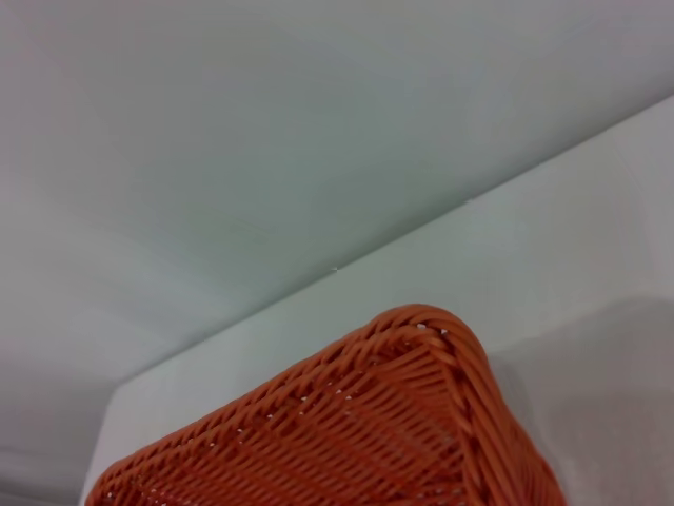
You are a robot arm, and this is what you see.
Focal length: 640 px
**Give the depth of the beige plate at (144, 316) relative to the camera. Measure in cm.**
This image doesn't seem to have a beige plate in it.

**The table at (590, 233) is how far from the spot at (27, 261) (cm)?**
Just about 45.4 centimetres.

